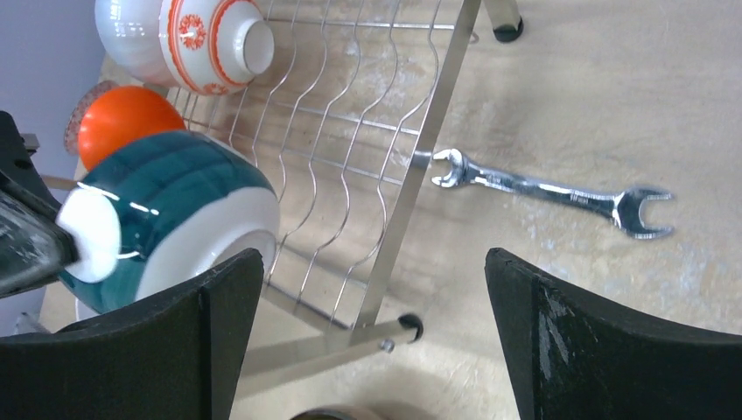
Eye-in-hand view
> Tell me the sideways distance I'd have to cover to line up with the orange bowl at (129, 114). Measure in millimetres. Use a full sentence.
Compared with the fingertips, the orange bowl at (129, 114) sits off to the side by 219 millimeters left.
> Distance the end effector must still advance to draw even with the teal bowl at (171, 206) (millimetres)? Use a full sentence.
To be level with the teal bowl at (171, 206), the gripper must still advance 27 millimeters.
> How far would the fingers have to move in a straight line to touch the wrench (millimetres)? Use a full sentence.
From the fingertips, the distance to the wrench comes to 198 millimeters.
> Left/right offset of the teal bowl at (171, 206) with respect to the end effector (millimetres)? Use a full sentence.
Measured left/right from the fingertips, the teal bowl at (171, 206) sits 91 millimeters left.
